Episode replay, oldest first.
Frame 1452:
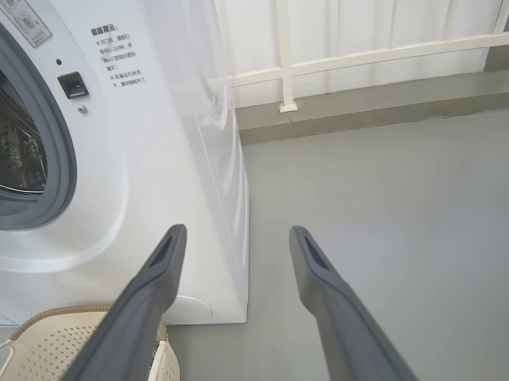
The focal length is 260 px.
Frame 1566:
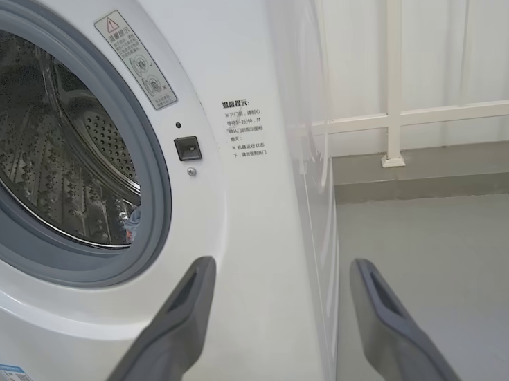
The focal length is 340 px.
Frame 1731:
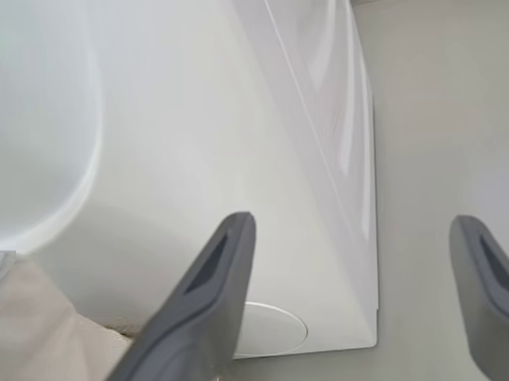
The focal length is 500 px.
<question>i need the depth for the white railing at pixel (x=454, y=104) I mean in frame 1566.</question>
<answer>approx. 906 mm</answer>
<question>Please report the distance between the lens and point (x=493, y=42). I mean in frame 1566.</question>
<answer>approx. 819 mm</answer>
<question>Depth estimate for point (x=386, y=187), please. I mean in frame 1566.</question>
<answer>approx. 961 mm</answer>
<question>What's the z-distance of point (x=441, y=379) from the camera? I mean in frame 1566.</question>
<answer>approx. 58 mm</answer>
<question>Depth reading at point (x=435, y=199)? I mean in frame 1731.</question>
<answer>approx. 544 mm</answer>
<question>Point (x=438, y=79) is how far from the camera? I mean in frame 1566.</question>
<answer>approx. 887 mm</answer>
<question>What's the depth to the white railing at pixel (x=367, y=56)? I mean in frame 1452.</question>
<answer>approx. 870 mm</answer>
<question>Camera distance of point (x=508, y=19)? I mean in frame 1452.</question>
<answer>approx. 818 mm</answer>
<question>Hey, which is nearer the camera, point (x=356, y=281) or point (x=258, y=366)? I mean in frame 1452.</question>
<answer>point (x=258, y=366)</answer>
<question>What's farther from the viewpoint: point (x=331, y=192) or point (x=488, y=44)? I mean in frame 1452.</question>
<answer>point (x=488, y=44)</answer>
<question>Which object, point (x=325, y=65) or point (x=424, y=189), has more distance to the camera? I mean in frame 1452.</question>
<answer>point (x=325, y=65)</answer>
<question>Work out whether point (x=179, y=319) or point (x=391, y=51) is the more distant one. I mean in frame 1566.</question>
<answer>point (x=391, y=51)</answer>
